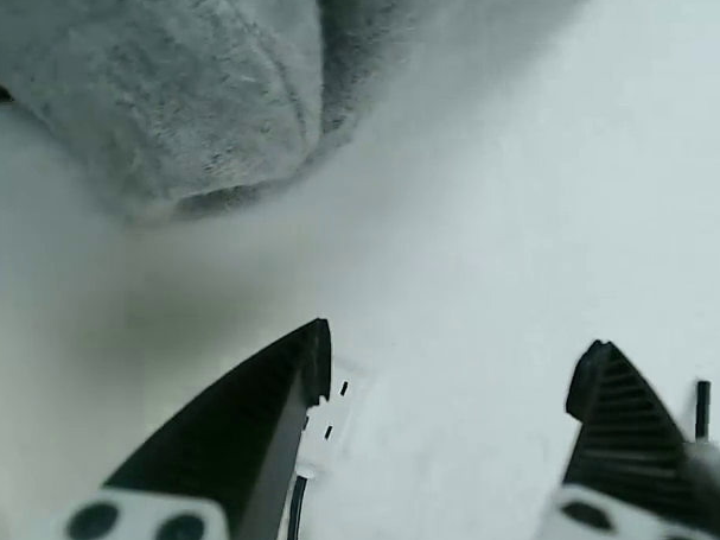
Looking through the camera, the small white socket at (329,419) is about 28.9 cm away.
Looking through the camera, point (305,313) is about 30.5 cm away.
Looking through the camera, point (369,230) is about 30.8 cm away.
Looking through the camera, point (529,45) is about 31.4 cm away.
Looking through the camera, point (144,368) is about 31.9 cm away.
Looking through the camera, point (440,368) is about 28.4 cm away.
